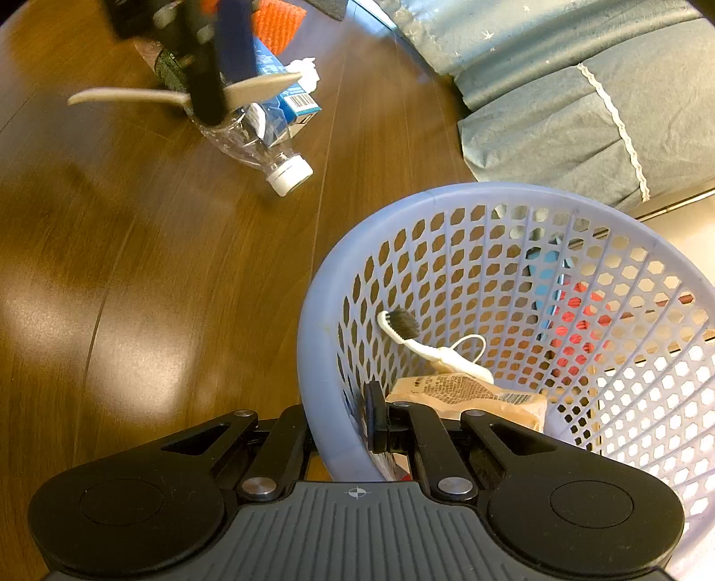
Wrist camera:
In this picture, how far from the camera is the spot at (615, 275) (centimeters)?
Approx. 17.7cm.
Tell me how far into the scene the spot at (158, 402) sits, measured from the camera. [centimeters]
Approx. 16.7cm.
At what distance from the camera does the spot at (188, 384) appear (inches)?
Approx. 7.2in.
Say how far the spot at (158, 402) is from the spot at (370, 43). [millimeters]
Approx. 746mm.
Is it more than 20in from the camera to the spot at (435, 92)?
Yes.
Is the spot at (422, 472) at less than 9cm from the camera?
Yes.
